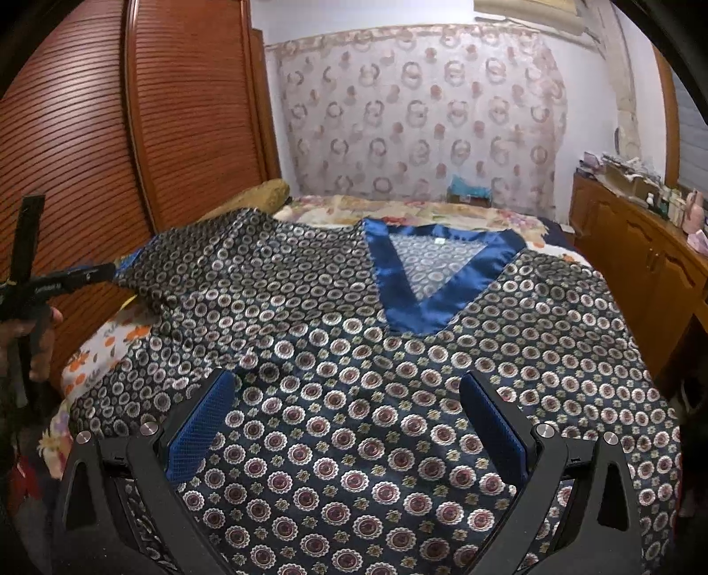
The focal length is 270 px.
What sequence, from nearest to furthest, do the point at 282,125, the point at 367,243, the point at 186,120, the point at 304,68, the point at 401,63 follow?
the point at 367,243 < the point at 186,120 < the point at 401,63 < the point at 304,68 < the point at 282,125

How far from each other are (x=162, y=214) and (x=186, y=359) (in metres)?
0.84

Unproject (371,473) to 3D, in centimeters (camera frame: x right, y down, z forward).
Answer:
(1.4, 10.8, 13.6)

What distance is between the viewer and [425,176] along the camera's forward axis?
1.92 metres

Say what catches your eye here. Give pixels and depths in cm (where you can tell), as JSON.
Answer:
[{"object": "shiny blue V-collar", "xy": [425, 305], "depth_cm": 25.6}, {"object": "dark blue shirt", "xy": [354, 367], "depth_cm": 20.4}, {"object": "wooden sideboard", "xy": [642, 266]}, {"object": "wooden wardrobe", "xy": [89, 155]}, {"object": "patterned curtain", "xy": [421, 120], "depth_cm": 168.2}]

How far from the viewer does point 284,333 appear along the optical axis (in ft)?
0.74

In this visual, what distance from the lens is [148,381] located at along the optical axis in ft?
0.68

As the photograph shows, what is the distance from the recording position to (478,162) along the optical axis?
1.71m

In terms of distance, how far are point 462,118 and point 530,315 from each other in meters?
1.99

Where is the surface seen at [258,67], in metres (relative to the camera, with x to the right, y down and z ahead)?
(-0.476, -1.205, 1.025)

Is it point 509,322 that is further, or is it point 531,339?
point 509,322

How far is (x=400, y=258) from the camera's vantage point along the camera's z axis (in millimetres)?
338

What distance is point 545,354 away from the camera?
18.2 centimetres

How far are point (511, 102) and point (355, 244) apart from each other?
2.00 m

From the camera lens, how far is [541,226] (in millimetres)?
1086

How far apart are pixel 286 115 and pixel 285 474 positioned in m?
2.48

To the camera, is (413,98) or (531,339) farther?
(413,98)

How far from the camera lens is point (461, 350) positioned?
20.5cm
